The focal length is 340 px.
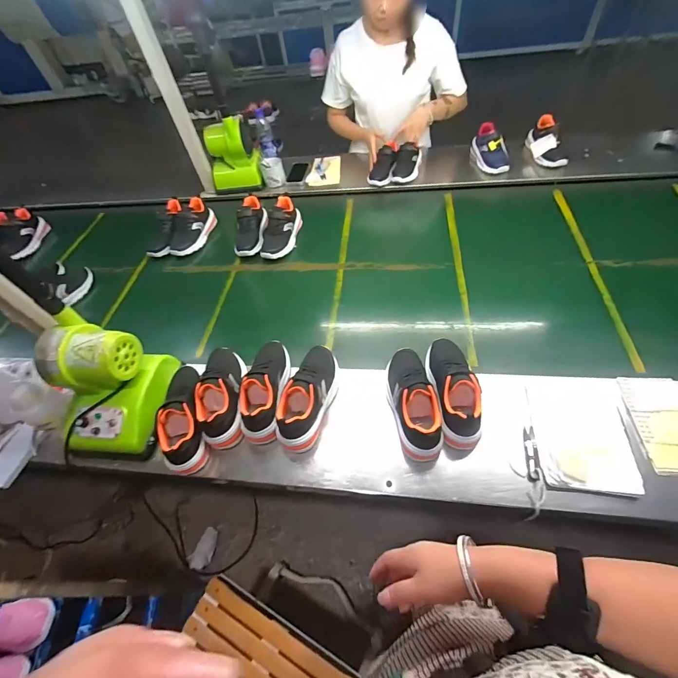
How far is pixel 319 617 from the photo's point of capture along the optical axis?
107.4 centimetres

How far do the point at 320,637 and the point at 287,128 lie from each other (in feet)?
8.972

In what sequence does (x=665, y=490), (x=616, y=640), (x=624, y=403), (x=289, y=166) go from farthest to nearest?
(x=289, y=166) → (x=624, y=403) → (x=665, y=490) → (x=616, y=640)

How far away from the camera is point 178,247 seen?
1.186 m

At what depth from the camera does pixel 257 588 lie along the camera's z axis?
1190 millimetres

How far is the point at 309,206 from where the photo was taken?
1415 millimetres

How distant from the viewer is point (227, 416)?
716mm

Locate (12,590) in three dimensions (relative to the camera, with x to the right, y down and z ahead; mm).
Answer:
(-534, 411, 560)

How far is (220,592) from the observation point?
0.761m

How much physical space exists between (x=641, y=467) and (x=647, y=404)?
0.145 m

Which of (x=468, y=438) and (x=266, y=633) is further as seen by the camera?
(x=266, y=633)

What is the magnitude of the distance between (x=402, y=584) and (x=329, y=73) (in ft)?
5.157

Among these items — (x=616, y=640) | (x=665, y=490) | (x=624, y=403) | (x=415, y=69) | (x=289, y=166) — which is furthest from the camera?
(x=289, y=166)

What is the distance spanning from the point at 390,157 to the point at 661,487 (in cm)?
121.9

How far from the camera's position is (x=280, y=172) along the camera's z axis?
134.8 cm

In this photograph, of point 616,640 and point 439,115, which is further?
point 439,115

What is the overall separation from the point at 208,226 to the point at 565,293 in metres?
1.241

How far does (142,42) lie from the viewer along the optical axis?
3.359ft

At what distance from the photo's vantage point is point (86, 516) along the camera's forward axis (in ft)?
4.698

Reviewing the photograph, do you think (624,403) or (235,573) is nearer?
(624,403)

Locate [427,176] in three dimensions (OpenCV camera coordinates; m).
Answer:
(0.441, -0.806, 1.698)

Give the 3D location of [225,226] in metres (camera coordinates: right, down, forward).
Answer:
(-0.464, -0.462, 1.402)

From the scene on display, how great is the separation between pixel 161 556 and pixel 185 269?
1.084m
